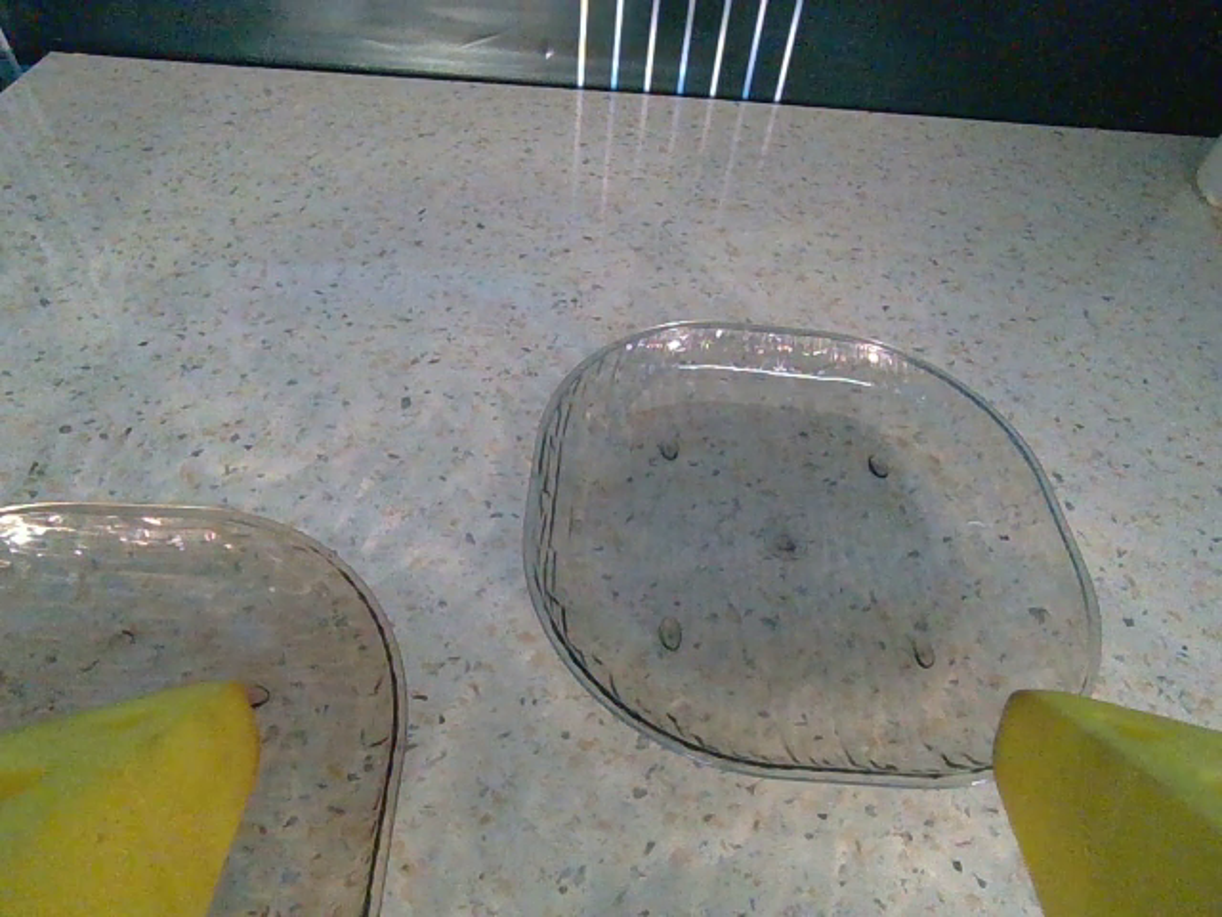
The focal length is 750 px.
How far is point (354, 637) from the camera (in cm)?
18.2
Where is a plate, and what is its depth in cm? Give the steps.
Position in the image: (802, 545)
Endpoints: (523, 527), (1091, 583)
Apparent size = sqrt((1091 - 523)^2 + (583 - 527)^2) = 571 px
True size ≈ 16.3 cm
Depth = focal length * true size / apparent size = 750 * 16.3 / 571 = 21.4 cm
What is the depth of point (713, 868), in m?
0.154
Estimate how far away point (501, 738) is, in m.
0.169
